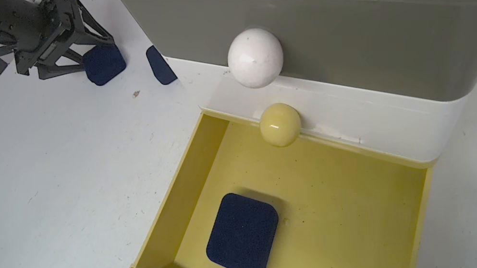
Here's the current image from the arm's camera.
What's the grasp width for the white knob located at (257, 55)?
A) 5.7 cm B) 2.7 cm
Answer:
B
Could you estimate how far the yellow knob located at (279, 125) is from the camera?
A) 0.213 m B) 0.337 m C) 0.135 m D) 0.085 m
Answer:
A
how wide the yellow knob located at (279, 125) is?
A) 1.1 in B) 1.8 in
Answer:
A
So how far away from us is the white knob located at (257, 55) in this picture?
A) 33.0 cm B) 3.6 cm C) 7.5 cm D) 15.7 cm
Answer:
D
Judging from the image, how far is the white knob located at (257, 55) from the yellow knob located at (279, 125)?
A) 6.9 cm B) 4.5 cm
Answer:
A
